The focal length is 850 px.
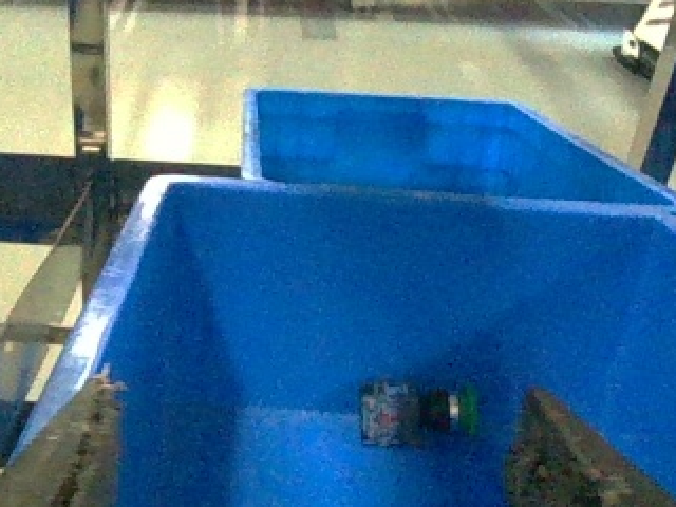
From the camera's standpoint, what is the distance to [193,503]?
0.51 metres

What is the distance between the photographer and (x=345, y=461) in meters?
0.57

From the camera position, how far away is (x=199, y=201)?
1.837ft

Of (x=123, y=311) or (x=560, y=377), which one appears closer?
(x=123, y=311)

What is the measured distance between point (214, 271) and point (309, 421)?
0.411 feet

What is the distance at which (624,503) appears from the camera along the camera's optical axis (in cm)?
8.1

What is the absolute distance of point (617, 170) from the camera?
2.454 ft

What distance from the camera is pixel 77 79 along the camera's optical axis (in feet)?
2.99

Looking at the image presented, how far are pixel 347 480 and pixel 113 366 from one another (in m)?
0.23

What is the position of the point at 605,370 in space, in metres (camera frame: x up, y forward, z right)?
(-0.081, 0.615, 0.182)

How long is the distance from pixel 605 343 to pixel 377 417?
16.6 cm

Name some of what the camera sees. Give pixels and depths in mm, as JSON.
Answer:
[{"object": "green button", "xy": [417, 412], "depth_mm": 596}]

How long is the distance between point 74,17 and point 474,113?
0.47 meters

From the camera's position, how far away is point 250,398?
0.61 metres

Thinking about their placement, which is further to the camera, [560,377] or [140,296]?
[560,377]

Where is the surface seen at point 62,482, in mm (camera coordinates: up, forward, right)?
(-22, 79, -26)

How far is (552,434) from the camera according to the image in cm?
9.3
